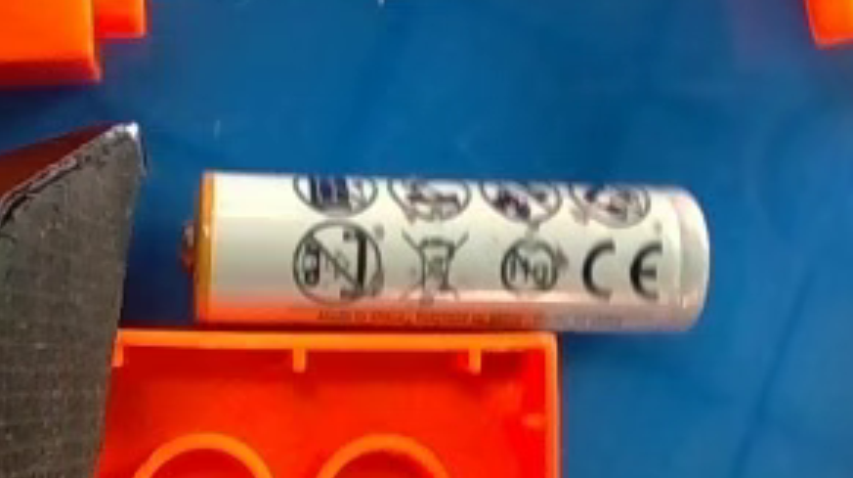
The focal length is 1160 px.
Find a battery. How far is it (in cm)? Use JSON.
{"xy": [344, 250], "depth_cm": 10.4}
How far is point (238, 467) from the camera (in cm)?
10.1
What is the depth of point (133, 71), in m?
0.118
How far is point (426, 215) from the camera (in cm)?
10.7
